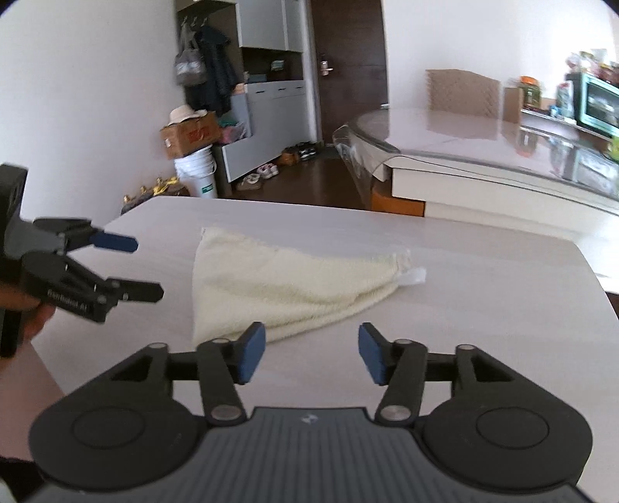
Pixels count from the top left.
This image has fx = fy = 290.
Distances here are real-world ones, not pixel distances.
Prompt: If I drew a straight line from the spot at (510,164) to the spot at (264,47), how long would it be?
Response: roughly 272.7 cm

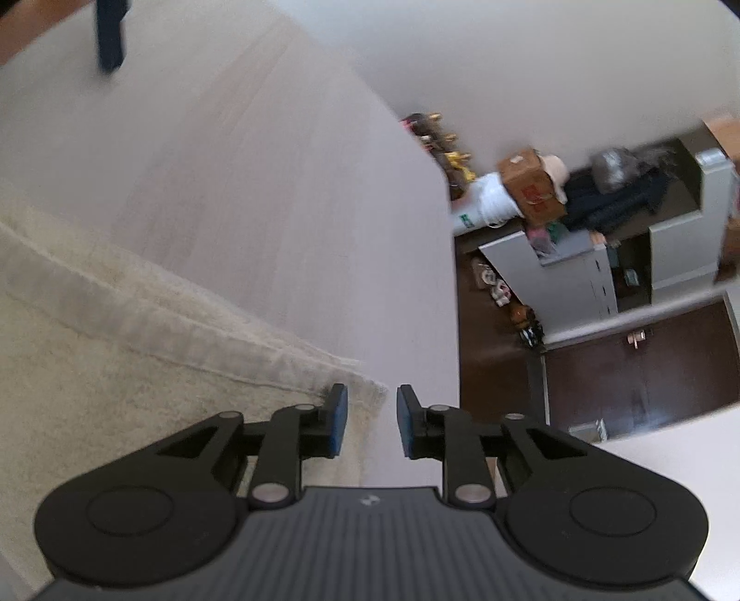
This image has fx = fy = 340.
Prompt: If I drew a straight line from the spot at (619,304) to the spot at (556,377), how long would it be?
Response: roughly 93.7 cm

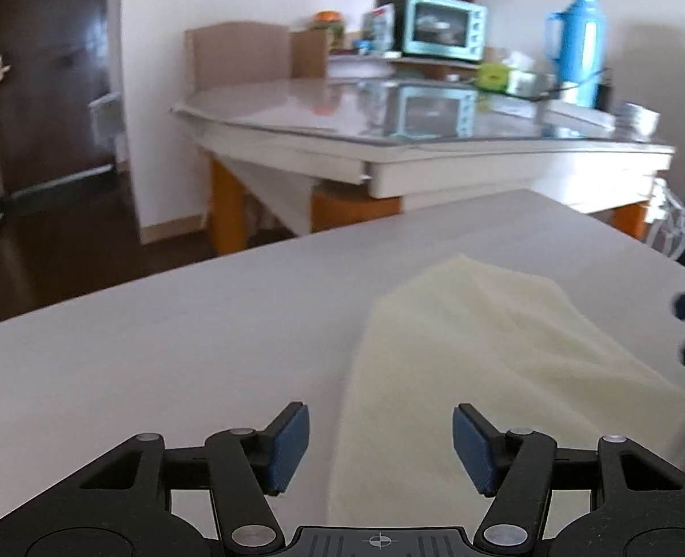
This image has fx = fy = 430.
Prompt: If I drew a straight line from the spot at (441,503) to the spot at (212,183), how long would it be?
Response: roughly 98.6 cm

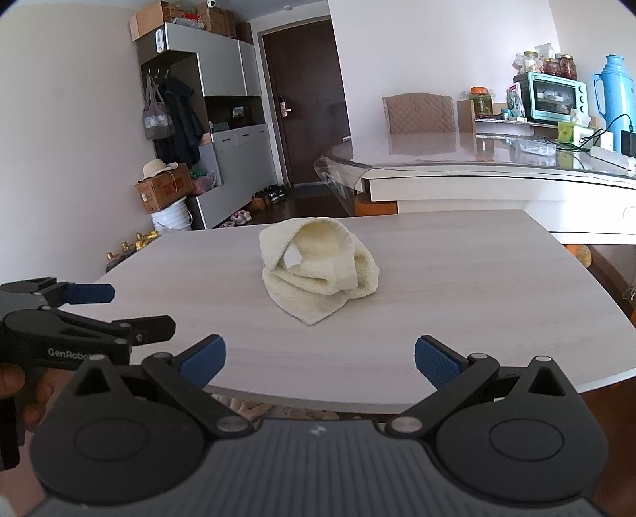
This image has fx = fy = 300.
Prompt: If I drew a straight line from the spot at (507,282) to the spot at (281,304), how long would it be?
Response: roughly 24.4 cm

